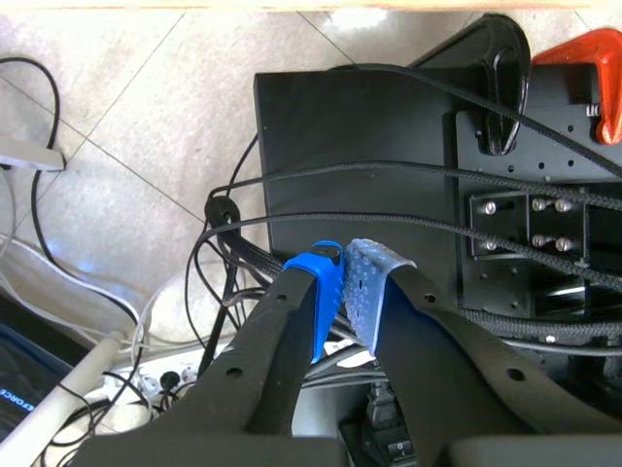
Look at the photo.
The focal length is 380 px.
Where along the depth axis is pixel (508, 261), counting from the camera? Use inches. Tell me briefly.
About 12.7 inches.
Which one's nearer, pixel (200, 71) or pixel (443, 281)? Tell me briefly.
Looks like pixel (443, 281).
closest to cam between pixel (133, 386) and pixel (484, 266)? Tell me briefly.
The closer one is pixel (484, 266).
